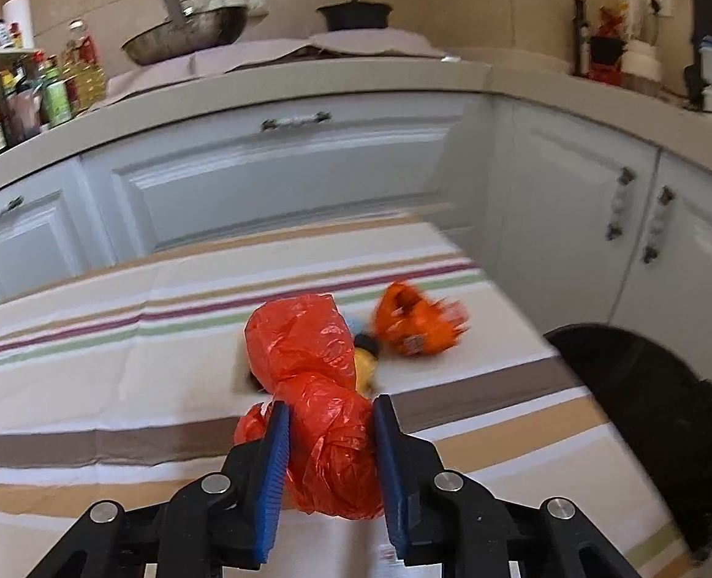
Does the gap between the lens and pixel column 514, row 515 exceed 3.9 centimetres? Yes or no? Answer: Yes.
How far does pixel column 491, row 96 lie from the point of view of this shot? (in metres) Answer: That's 0.68 metres.
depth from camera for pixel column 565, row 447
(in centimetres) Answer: I'd say 17 centimetres.
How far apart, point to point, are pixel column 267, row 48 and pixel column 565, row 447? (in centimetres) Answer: About 74 centimetres apart.
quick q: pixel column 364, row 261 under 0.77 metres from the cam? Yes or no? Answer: Yes.
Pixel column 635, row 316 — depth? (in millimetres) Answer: Roughly 479 millimetres from the viewpoint.
